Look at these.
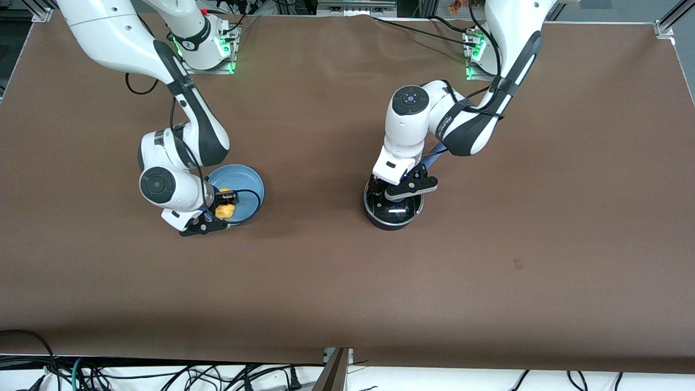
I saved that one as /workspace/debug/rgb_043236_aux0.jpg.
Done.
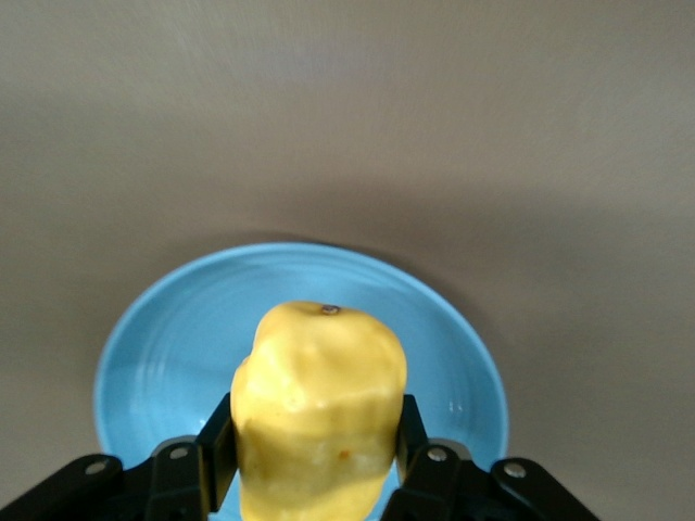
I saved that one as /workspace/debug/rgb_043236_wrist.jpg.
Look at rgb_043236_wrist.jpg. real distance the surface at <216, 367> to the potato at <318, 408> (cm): 10.8
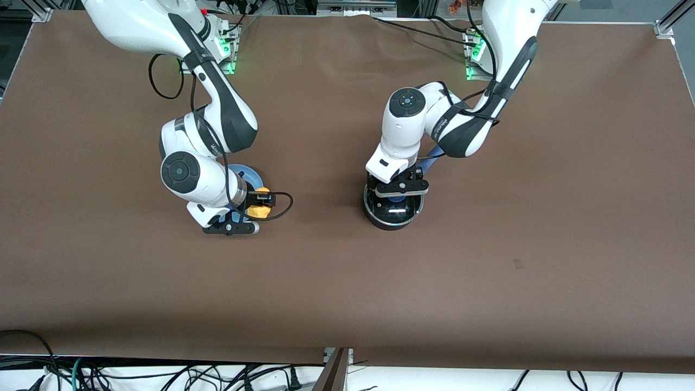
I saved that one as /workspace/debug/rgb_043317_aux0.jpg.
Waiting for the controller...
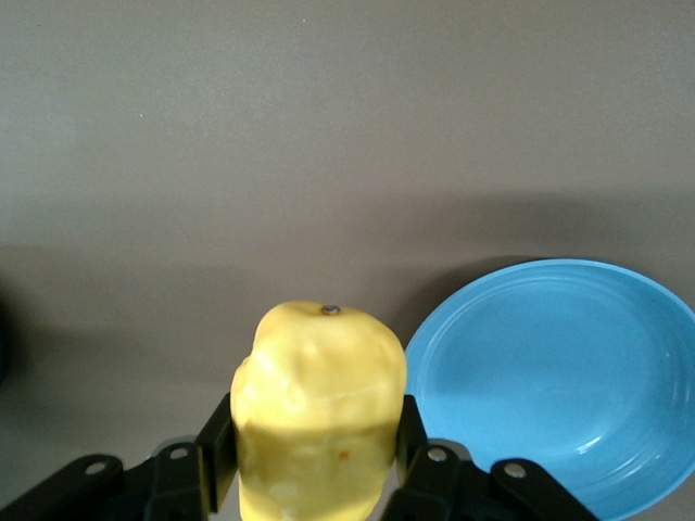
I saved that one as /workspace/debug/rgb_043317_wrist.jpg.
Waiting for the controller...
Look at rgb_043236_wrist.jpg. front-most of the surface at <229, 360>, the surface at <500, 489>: surface at <500, 489>
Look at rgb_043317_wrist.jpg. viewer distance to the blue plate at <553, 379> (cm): 28.2
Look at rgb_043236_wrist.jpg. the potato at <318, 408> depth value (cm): 12.0
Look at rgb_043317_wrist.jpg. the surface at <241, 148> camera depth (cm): 27.1
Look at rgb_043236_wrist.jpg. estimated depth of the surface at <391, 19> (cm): 16.6
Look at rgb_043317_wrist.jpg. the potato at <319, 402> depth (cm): 11.7
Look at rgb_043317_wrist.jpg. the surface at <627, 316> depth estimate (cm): 26.3
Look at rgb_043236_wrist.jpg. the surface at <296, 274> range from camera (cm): 19.1
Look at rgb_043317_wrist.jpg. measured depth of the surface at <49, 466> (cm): 36.2
